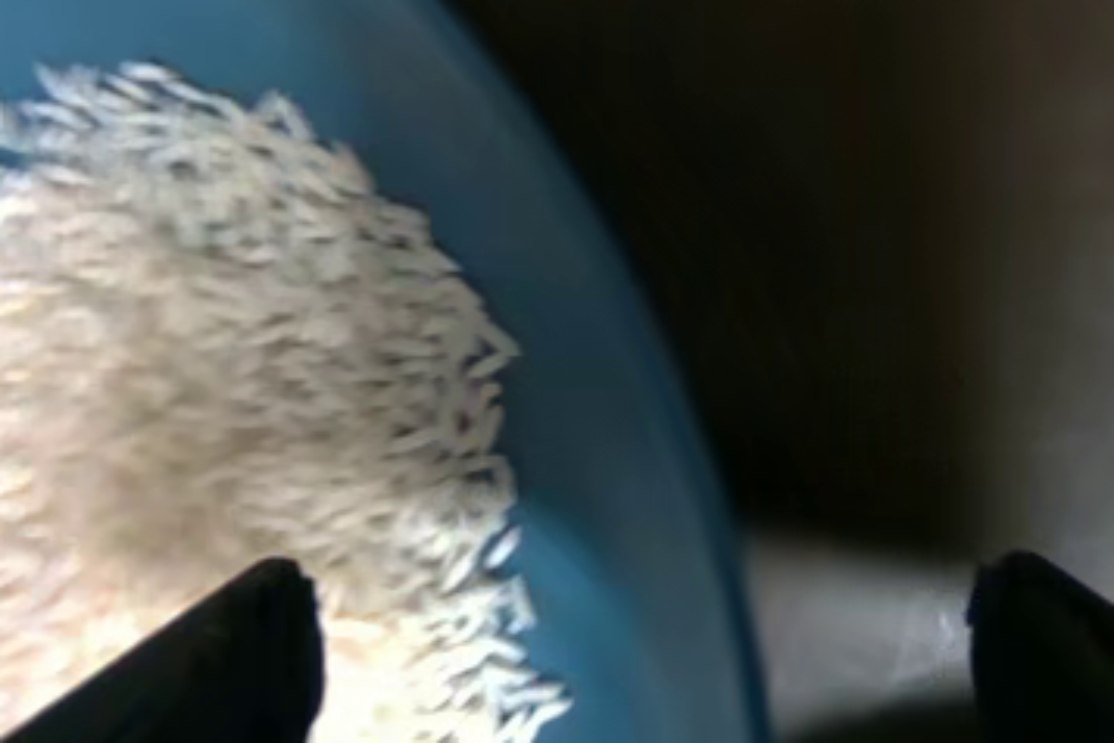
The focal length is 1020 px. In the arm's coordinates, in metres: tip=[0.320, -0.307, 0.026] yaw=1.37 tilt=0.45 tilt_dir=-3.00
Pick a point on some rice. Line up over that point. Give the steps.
Rice: pixel (176, 391)
Where the gripper would land: (671, 516)
Offset right in the picture: about -0.065 m
Offset up in the picture: about 0.014 m
Picture right, in the arm's axes = (cos(yaw), sin(yaw)) = (cos(1.37), sin(1.37)) = (0.199, 0.980)
Picture up, in the arm's axes = (-sin(yaw), cos(yaw)) = (-0.980, 0.199)
Move = offset right * picture right + offset up * picture up = -0.065 * (0.199, 0.980) + 0.014 * (-0.980, 0.199) = (-0.027, -0.061) m
Goal = tip + move = (0.320, -0.307) + (-0.027, -0.061) = (0.293, -0.368) m
Distance to move = sqrt((-0.027)^2 + (-0.061)^2) = 0.067 m
Lined up before the move (within 0.02 m)? 0.067 >= 0.02, so no
